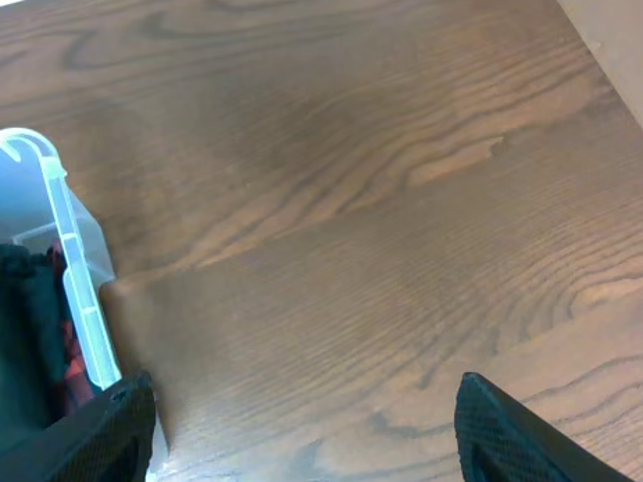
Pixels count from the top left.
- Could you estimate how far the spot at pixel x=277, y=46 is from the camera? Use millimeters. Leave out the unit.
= 491
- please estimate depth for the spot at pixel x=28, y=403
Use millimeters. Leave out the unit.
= 284
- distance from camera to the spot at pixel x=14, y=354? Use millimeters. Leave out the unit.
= 287
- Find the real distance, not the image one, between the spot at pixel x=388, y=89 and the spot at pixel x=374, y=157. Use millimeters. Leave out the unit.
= 83
